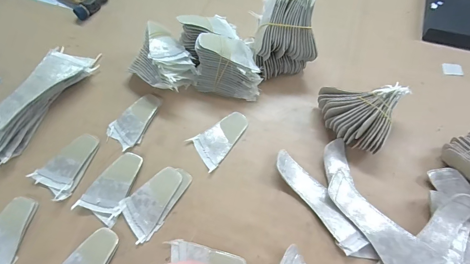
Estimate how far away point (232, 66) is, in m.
0.43
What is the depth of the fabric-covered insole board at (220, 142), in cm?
45.2
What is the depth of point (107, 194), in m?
0.41
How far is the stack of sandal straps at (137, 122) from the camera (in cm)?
47.2
